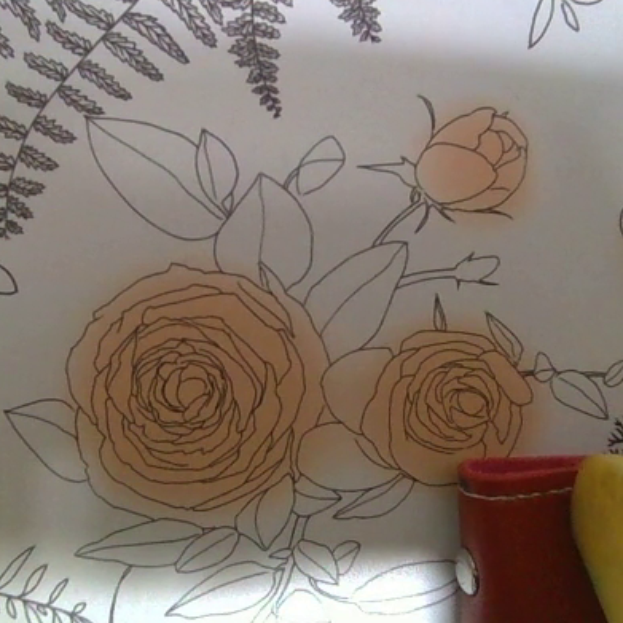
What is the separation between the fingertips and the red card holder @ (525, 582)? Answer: 4.2 centimeters
